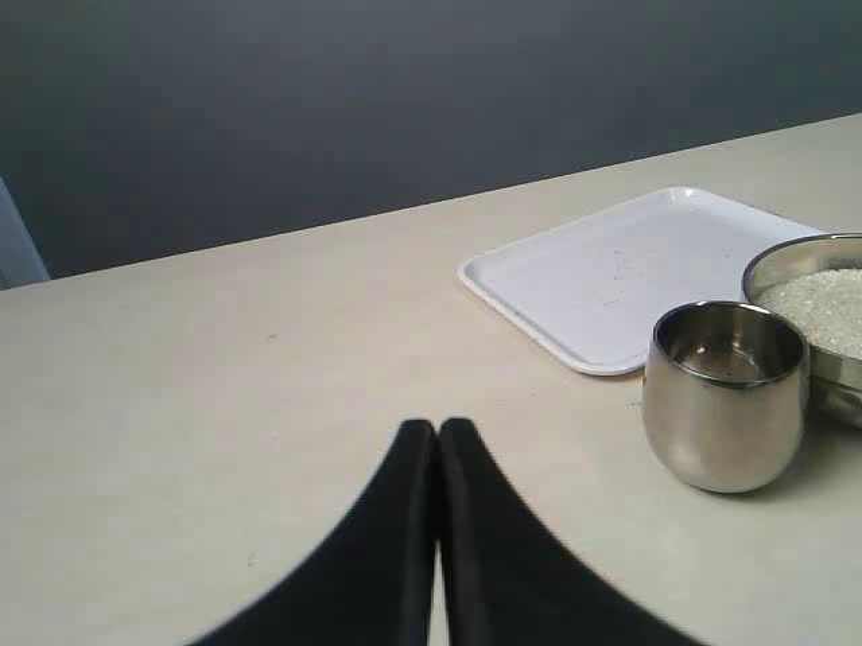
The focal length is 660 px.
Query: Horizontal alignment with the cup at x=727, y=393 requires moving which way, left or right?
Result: Right.
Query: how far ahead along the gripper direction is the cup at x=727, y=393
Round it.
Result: 17cm.
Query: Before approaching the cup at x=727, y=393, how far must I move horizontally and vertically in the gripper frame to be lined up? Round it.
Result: Right: 14cm, down: 8cm.
